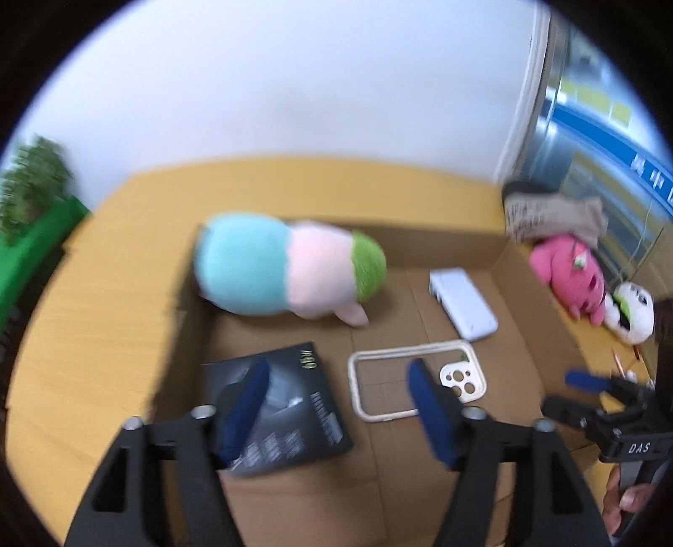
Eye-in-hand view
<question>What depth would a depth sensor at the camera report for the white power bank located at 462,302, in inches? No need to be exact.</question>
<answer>12</answer>
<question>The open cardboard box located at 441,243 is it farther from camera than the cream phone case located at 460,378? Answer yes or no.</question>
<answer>yes</answer>
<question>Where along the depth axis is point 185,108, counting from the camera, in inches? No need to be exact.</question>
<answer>20</answer>
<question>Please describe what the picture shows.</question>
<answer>The picture shows a gripper over an open cardboard box on a wooden table, with a plush toy, a dark printed box, a phone case and a white rectangular device inside, and further soft toys and a cloth to the right.</answer>
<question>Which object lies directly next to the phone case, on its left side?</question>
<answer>A dark, flat box with printed text lies to the left of the phone case.</answer>
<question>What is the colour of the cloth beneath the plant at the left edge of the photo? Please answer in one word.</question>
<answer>Green</answer>
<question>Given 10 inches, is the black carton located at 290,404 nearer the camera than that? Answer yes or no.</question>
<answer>yes</answer>
